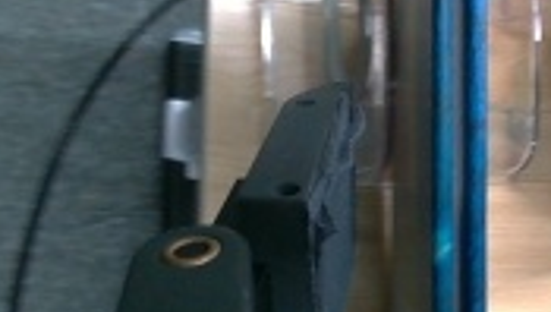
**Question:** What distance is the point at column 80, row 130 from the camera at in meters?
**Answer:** roughly 0.965 meters

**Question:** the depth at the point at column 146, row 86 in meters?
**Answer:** roughly 0.992 meters

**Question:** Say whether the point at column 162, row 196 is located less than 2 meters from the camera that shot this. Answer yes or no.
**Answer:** yes

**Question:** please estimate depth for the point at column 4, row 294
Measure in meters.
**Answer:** roughly 0.930 meters

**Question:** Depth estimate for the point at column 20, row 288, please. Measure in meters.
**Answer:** roughly 0.935 meters

